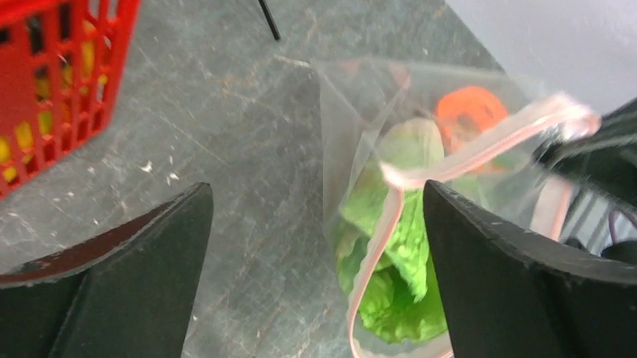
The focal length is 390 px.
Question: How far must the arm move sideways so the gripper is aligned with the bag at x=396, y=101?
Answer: right: 10.8 centimeters

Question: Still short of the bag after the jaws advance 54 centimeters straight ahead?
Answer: nope

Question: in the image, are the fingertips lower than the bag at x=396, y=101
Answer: yep

